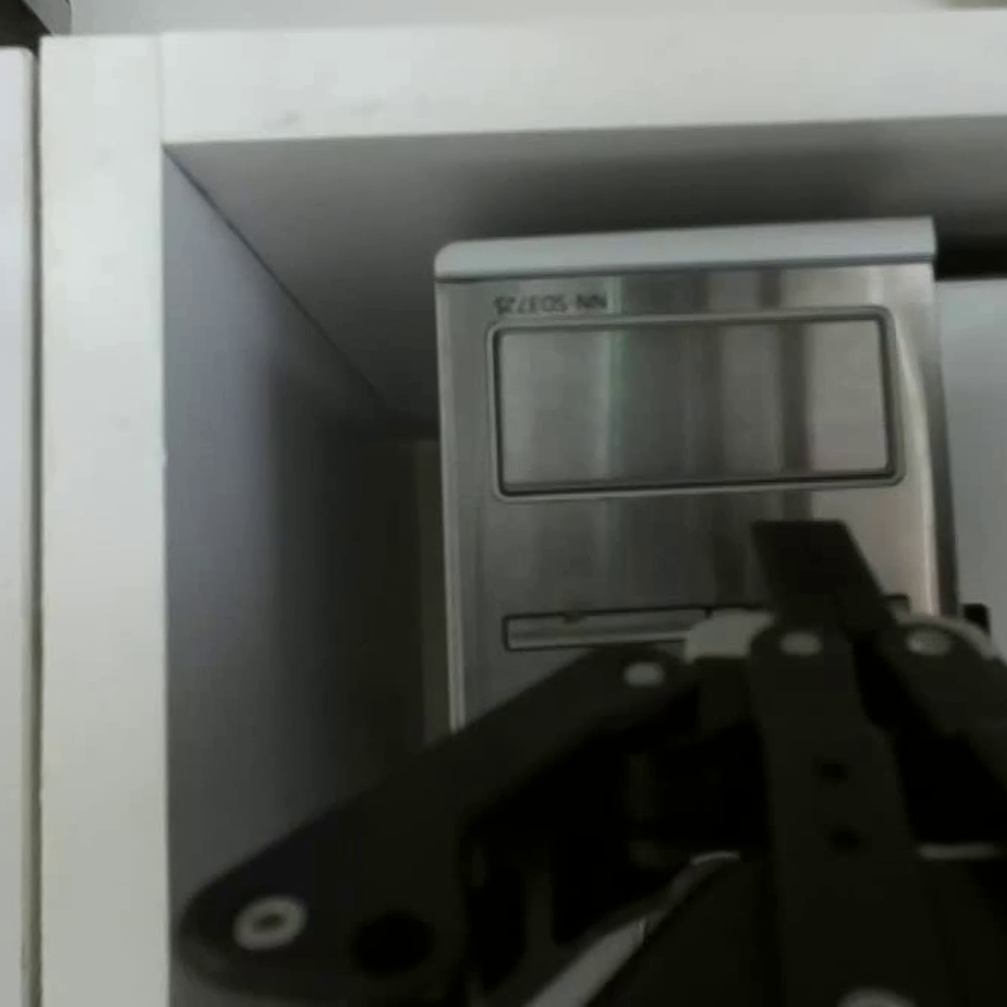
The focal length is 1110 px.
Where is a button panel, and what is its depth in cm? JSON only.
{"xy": [605, 543], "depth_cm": 18.4}
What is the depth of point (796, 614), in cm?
13.4
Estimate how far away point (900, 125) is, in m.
0.187
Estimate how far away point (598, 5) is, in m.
0.579
